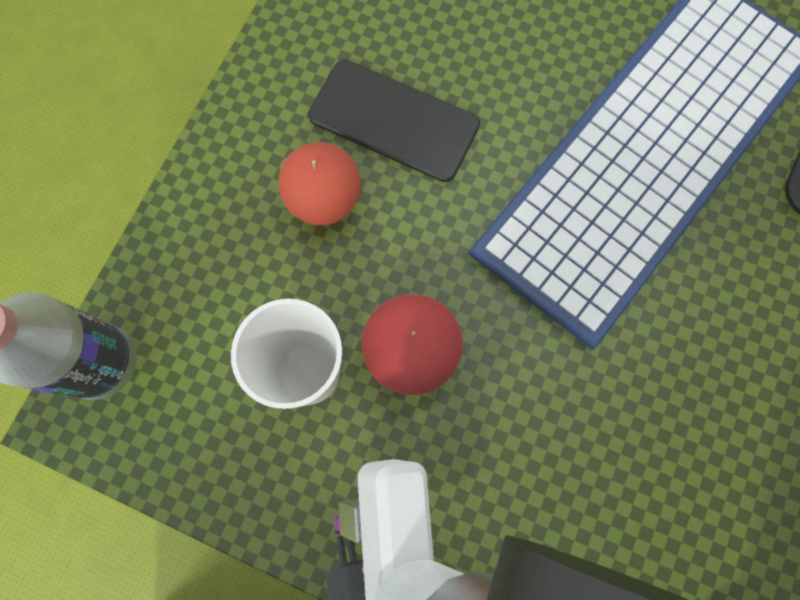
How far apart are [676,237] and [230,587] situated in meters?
1.08

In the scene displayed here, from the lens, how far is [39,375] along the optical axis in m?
0.41

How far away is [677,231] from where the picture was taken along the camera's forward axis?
1.766 ft

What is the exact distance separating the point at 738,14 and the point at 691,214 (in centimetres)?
20.4

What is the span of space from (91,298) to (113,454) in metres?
0.13

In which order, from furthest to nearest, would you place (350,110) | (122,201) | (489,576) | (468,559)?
1. (122,201)
2. (350,110)
3. (468,559)
4. (489,576)

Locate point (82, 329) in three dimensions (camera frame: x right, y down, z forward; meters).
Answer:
(-0.217, 0.020, 0.437)

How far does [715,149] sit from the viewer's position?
1.814 ft

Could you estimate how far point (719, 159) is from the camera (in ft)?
1.81

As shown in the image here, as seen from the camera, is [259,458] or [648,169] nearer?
[259,458]

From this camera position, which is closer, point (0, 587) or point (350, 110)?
point (350, 110)

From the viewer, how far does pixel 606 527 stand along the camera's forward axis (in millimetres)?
495

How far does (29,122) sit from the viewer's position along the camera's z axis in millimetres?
1469

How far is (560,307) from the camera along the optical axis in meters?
0.52

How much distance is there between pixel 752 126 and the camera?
1.843 feet

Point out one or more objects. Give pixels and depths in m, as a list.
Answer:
- phone (394, 120): 0.568 m
- keyboard (641, 163): 0.549 m

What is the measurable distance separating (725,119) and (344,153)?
1.104ft

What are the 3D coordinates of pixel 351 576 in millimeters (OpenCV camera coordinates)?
(-29, 163, 377)
